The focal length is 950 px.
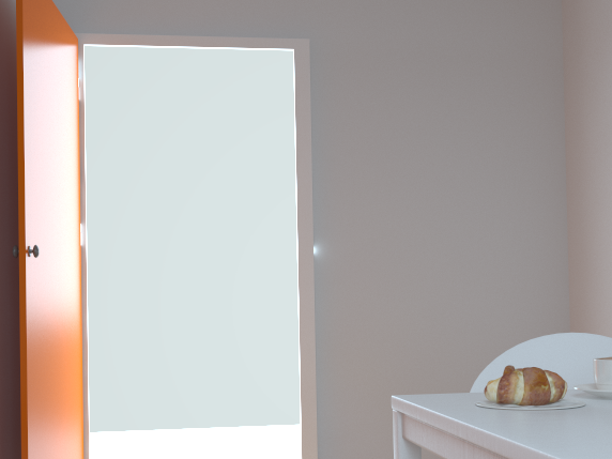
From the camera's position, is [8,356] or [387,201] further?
[387,201]

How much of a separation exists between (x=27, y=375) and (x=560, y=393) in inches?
74.4

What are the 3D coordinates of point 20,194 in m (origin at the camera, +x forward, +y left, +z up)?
(2.90, 0.86, 0.10)

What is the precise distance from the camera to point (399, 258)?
399 cm

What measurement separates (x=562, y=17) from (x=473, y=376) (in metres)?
1.61

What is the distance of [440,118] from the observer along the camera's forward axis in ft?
13.3

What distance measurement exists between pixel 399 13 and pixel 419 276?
112 centimetres

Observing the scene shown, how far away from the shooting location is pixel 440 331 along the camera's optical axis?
3984 millimetres

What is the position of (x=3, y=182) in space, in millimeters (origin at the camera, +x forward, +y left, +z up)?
(3161, 995, 153)

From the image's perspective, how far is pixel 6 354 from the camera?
3.13m

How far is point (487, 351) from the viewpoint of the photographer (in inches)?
158

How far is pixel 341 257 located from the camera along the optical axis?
13.0ft

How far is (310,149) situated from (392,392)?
3.50 feet

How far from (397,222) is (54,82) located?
4.90 ft

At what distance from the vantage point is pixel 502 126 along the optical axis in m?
4.10

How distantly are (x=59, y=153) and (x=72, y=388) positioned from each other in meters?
0.87

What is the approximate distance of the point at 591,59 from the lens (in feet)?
12.7

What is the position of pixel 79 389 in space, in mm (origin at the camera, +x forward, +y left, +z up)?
(3651, 874, -621)

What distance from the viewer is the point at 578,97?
4.00 meters

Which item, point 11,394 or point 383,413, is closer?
point 11,394

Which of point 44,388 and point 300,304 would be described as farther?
point 300,304
